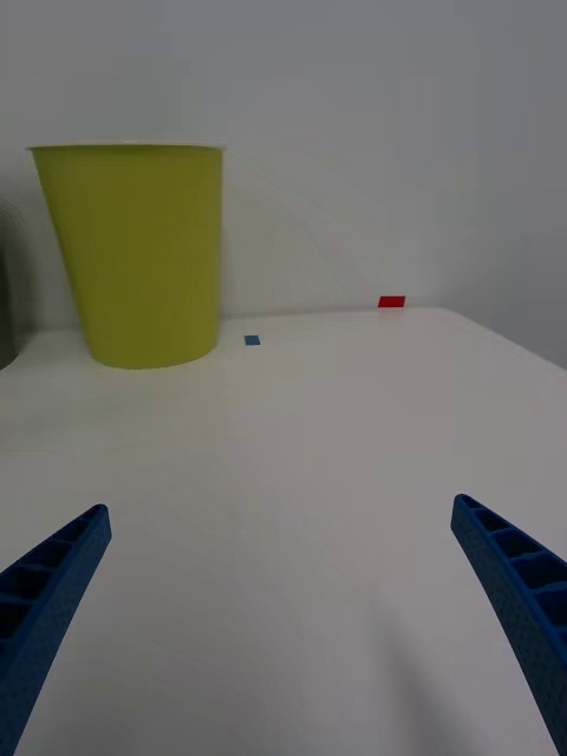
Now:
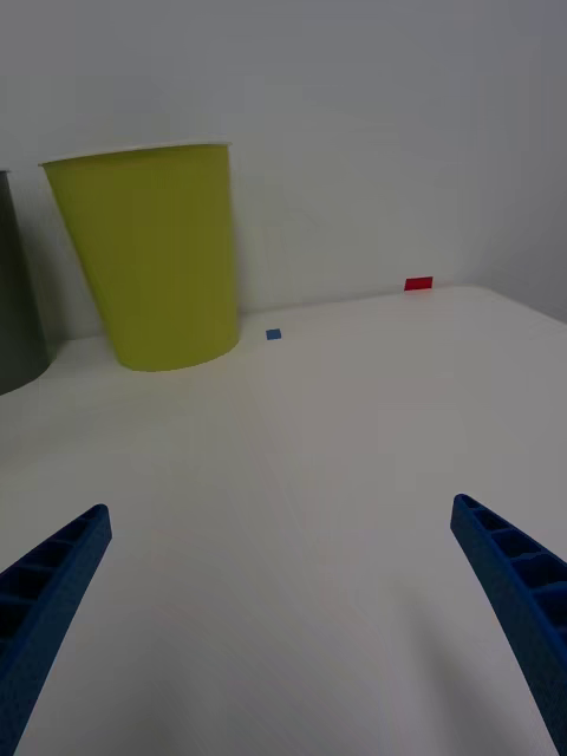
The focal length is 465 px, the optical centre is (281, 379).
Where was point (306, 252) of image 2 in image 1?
[287, 262]
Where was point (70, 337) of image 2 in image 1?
[39, 328]
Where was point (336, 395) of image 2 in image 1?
[317, 404]
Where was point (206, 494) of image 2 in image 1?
[191, 495]
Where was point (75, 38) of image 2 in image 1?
[72, 24]
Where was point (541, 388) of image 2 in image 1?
[510, 408]
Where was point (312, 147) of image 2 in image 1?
[301, 160]
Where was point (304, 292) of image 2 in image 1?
[282, 301]
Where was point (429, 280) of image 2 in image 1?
[402, 299]
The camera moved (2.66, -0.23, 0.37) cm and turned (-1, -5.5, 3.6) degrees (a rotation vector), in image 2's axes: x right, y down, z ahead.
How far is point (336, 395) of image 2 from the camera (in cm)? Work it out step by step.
In image 1: (317, 404)
Lens distortion: small
With the camera's turn undone = (317, 404) rotated by (1, 5.5, -3.6) degrees = (364, 392)
Shift in x = 364 - 336 = 28 px
Pixels from centre = 364 - 281 = 83 px
Depth = (focal length × move right - pixels from centre × move ahead) / shift = (465 × 2.66 - 83 × 0.37) / 28 = (1236.9 - 30.71) / 28 = 1206.19 / 28 = 43.1 cm
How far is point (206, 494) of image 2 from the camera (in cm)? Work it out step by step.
In image 1: (191, 495)
Lens distortion: small
With the camera's turn undone = (191, 495) rotated by (1, 5.5, -3.6) degrees = (244, 489)
Shift in x = 244 - 206 = 38 px
Pixels from centre = 244 - 281 = -37 px
Depth = (focal length × move right - pixels from centre × move ahead) / shift = (465 × 2.66 - (-37) × 0.37) / 38 = (1236.9 - (-13.69)) / 38 = 1250.59 / 38 = 32.9 cm
